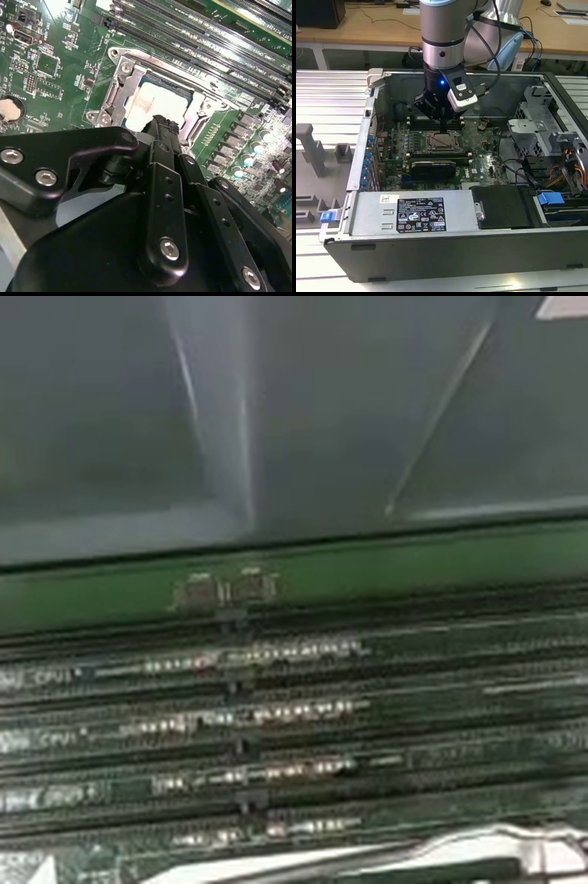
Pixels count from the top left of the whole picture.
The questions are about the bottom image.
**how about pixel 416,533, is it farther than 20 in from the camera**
nope

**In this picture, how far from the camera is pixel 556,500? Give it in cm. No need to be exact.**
I'd say 19 cm.

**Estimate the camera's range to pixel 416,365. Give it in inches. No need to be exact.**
5 in, roughly.

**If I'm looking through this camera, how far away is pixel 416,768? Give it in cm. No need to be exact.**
The depth is 20 cm.

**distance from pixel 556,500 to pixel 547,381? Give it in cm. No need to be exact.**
Approximately 7 cm.

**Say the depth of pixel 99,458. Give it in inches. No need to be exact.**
Looks like 6 in.

